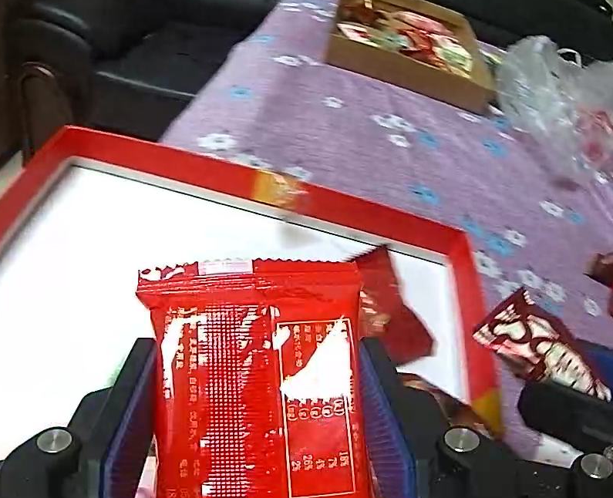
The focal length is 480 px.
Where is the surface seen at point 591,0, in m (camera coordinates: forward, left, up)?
(1.417, -1.135, 0.929)

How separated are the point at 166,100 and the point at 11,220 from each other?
97.9 centimetres

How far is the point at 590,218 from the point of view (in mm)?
422

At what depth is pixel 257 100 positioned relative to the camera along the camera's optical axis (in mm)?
395

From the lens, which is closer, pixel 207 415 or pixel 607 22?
pixel 207 415

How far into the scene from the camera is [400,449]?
81mm

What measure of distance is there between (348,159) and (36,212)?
9.23 inches

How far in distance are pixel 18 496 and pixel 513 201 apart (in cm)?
42.2

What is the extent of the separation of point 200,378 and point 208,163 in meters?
0.187

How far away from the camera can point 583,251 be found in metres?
0.378

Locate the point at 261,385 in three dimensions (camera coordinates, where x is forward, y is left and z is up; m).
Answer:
(0.108, 0.010, -0.032)

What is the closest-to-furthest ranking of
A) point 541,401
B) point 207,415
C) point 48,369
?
point 207,415 < point 541,401 < point 48,369

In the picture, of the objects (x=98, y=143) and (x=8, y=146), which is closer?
(x=98, y=143)

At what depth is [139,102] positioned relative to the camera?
112.0 cm

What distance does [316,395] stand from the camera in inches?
4.26

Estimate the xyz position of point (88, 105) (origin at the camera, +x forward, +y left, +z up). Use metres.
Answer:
(1.150, 0.586, 0.388)

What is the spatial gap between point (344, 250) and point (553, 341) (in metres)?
0.155

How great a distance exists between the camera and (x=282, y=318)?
0.386 ft

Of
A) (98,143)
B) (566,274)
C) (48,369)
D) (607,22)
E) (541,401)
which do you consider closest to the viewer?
(541,401)

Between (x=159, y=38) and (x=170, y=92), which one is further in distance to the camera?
(x=159, y=38)

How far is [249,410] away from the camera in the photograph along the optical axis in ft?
0.342

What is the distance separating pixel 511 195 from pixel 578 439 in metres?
0.325

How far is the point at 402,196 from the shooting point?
0.359 meters
